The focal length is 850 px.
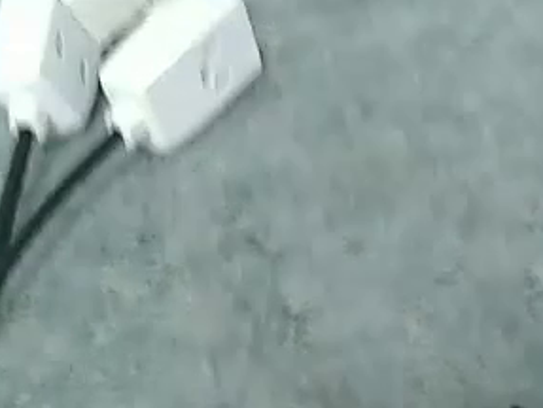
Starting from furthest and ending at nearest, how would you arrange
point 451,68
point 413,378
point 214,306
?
1. point 451,68
2. point 214,306
3. point 413,378

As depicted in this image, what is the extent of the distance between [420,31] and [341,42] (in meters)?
0.027

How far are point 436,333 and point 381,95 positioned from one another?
9.3 centimetres

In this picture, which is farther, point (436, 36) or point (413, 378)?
point (436, 36)

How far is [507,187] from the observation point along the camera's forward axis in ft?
0.787

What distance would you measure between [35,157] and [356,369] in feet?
0.421

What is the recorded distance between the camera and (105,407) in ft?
0.687

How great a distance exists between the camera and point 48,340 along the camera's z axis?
0.226 m

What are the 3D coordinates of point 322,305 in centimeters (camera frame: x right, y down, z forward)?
(1.3, 2.6, 22.1)

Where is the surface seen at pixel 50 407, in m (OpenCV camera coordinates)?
(-0.055, 0.050, 0.212)

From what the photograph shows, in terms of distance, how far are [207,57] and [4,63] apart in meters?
0.059

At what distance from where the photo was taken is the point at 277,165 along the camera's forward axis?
258mm

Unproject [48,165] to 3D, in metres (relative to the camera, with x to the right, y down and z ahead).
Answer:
(-0.068, -0.011, 0.271)

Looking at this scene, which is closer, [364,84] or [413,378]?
[413,378]

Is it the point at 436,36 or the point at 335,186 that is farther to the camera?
the point at 436,36

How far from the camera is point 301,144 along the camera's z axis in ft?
0.864

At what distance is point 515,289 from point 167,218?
101 mm

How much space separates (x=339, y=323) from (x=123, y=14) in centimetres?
12.8

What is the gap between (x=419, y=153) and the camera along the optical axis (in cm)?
25.4

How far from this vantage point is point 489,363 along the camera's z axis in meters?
0.202

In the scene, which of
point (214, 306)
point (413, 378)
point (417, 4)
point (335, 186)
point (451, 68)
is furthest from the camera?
point (417, 4)

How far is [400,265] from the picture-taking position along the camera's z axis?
22.6 cm

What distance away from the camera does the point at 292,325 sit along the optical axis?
218 mm
